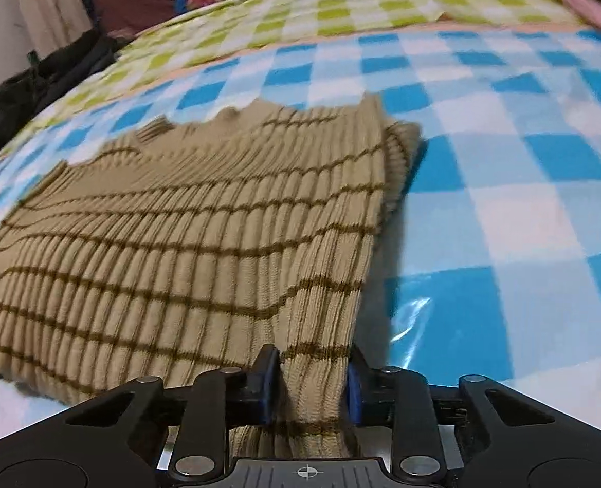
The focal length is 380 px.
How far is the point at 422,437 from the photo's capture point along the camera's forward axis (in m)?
0.063

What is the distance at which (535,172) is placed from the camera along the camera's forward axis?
207 millimetres

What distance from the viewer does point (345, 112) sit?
24.0 centimetres

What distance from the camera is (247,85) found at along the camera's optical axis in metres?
0.424

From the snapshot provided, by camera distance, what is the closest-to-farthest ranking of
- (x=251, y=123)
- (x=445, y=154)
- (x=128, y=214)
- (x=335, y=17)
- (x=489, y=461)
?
(x=489, y=461), (x=128, y=214), (x=445, y=154), (x=251, y=123), (x=335, y=17)

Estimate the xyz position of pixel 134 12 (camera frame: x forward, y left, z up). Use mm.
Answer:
(1778, 959, 1347)

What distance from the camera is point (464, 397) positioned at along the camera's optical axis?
0.256 feet

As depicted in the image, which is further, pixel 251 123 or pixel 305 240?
pixel 251 123

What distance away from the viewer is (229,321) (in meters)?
0.143

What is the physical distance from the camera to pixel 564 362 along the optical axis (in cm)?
13.4

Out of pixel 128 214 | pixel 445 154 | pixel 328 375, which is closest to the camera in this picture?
pixel 328 375

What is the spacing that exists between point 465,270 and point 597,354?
0.260 feet

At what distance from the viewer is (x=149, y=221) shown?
0.185 m

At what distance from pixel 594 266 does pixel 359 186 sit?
13.1 cm

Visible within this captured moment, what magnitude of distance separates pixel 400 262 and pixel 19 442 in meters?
0.175

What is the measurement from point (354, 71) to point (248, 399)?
1.257 feet

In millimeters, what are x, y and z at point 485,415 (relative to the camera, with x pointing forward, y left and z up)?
(66, -37, -34)

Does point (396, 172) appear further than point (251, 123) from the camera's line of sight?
No

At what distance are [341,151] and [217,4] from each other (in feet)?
3.519

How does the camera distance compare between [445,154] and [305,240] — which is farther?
[445,154]

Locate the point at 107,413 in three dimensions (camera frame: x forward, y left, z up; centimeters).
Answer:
(7.0, 4.2, -3.6)

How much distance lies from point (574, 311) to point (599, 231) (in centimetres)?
5.9

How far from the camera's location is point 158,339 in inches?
5.59
